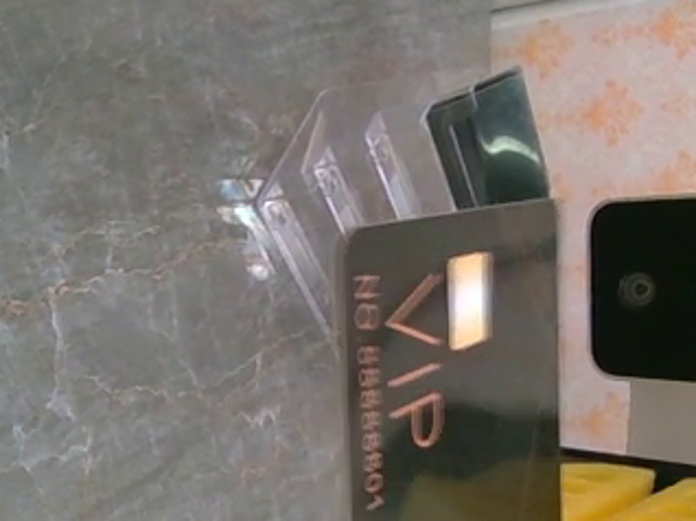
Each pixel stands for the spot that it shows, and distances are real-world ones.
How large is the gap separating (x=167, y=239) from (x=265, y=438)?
12.4cm

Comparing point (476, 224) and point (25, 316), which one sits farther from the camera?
point (25, 316)

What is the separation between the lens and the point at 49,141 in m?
0.33

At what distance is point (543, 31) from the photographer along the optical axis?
33.35 inches

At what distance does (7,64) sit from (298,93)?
0.20 meters

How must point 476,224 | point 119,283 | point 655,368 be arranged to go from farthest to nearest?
point 119,283, point 655,368, point 476,224

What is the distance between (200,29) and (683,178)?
0.50 meters

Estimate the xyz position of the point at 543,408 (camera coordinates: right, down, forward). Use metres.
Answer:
(0.027, 0.021, 0.118)

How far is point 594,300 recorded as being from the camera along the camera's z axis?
0.655ft

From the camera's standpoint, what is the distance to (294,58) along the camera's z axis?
49.1 cm

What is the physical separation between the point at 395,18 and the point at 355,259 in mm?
554

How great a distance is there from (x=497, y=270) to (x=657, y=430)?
4.47 inches

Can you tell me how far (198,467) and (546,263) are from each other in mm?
307

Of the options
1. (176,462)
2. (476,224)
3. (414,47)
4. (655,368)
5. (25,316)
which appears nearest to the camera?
(476,224)

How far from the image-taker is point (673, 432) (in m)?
0.20

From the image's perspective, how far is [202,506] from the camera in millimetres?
394

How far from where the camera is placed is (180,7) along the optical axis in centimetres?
40.3

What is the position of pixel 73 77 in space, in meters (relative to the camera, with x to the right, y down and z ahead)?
(-0.106, -0.070, 0.341)

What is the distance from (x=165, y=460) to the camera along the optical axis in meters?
0.37

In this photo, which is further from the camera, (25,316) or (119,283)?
(119,283)

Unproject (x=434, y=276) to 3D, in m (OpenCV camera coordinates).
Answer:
(0.010, 0.002, 0.097)

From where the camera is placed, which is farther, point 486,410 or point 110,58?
point 110,58

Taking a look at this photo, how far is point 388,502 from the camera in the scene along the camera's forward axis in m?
0.09
